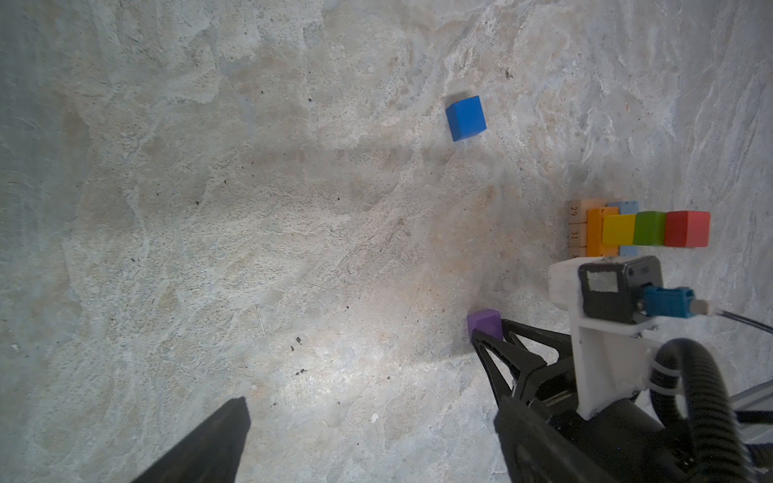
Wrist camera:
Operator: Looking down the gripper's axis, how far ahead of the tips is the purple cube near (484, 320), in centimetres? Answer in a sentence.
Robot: The along-axis distance from the fingertips to the purple cube near (484, 320) works out to 15.4 cm.
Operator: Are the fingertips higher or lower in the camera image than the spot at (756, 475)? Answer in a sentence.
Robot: In the camera image, the fingertips appear higher than the spot at (756, 475).
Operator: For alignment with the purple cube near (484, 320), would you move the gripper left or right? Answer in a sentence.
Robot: To reach the purple cube near (484, 320), the hand has to go right.
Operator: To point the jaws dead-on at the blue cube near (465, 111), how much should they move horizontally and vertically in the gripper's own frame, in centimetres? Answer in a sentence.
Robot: In the gripper frame, pointing the fingers straight at the blue cube near (465, 111) calls for a shift of 9.0 cm to the right and 8.9 cm up.
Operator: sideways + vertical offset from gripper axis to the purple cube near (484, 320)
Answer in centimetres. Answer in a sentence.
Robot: The in-plane displacement from the gripper axis to the purple cube near (484, 320) amounts to 11.5 cm to the right and 8.8 cm down.
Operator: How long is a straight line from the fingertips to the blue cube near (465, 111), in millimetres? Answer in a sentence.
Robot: The straight-line distance between the gripper tips and the blue cube near (465, 111) is 255 mm.
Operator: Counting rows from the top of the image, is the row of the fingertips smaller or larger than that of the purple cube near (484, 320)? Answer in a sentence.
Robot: The row number is larger for the fingertips.
